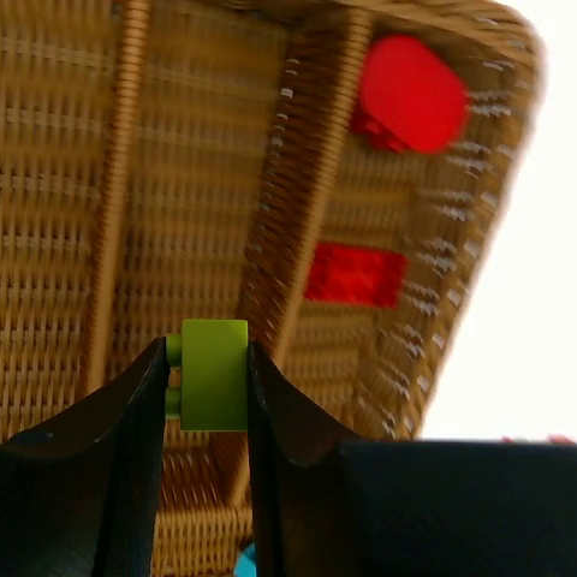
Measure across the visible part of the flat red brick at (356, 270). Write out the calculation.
Real size ≈ 3.3 cm
Edges: (352, 304), (359, 248)
Size in pixels = √((359 - 352)² + (304 - 248)²) = 56 px
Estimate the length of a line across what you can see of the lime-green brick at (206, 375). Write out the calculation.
Real size ≈ 3.2 cm
Edges: (206, 319), (206, 432)
Size in pixels = 432 - 319 = 113 px
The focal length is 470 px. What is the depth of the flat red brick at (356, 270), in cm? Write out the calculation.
Distance from the camera = focal length × real size / size in pixels = 470 × 3.3 / 56 = 27.7 cm
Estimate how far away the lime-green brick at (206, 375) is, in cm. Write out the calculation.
Distance from the camera = focal length × real size / size in pixels = 470 × 3.2 / 113 = 13.3 cm
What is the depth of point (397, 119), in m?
0.223
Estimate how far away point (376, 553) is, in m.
0.030
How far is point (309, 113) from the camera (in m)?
0.213
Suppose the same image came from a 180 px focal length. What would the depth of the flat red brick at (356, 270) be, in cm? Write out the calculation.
Distance from the camera = focal length × real size / size in pixels = 180 × 3.3 / 56 = 10.6 cm
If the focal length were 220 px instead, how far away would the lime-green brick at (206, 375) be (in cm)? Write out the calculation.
Distance from the camera = focal length × real size / size in pixels = 220 × 3.2 / 113 = 6.2 cm
